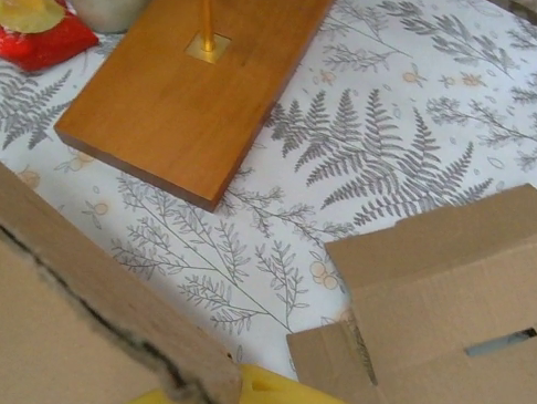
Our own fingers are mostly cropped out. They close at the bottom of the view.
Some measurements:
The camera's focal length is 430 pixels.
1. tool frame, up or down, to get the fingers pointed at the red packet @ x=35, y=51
up
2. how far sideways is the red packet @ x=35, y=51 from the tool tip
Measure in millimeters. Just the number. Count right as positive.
-133
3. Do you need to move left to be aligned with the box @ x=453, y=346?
no
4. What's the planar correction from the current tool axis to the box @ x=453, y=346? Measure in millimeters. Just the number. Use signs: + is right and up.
121, -82
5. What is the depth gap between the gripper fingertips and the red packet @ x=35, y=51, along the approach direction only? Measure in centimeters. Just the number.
26.2
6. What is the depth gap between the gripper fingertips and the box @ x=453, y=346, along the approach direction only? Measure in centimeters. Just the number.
10.5
